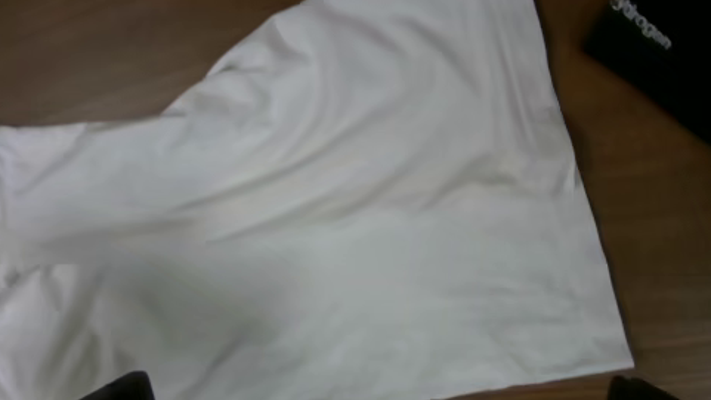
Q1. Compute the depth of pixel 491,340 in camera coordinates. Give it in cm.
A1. 34.9 cm

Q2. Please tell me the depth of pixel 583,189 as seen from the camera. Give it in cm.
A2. 31.9 cm

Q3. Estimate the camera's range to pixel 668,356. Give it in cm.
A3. 31.4 cm

